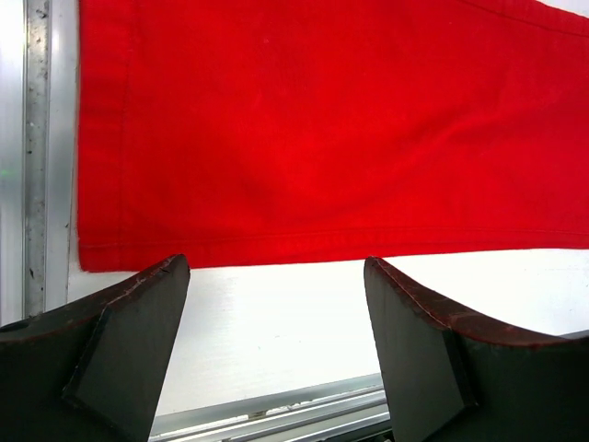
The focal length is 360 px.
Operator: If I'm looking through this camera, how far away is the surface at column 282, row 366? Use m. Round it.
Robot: About 0.26 meters.
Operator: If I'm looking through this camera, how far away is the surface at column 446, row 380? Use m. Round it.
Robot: About 0.07 meters.
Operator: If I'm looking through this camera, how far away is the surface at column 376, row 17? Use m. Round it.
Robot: About 0.22 meters.
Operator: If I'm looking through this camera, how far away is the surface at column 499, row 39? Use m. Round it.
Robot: About 0.27 meters.
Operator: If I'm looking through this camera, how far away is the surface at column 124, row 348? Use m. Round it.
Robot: About 0.09 meters.
